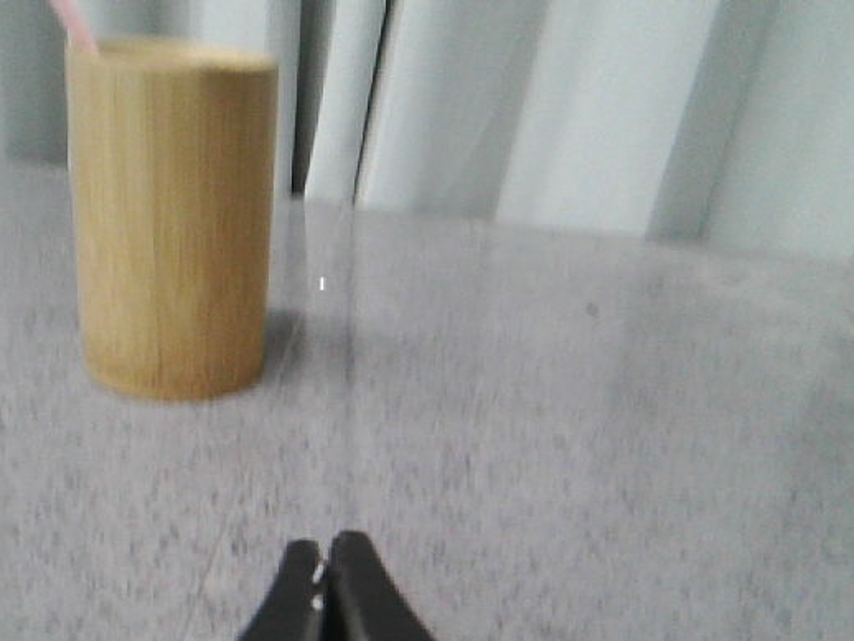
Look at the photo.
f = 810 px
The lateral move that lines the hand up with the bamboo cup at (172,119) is 5.7 cm to the left.
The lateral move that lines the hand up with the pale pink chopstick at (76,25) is 9.5 cm to the left.
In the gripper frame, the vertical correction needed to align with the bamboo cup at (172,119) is 5.5 cm up.
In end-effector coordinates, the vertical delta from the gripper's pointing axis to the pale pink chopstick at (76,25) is 8.6 cm up.
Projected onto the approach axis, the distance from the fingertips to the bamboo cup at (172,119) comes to 20.0 cm.
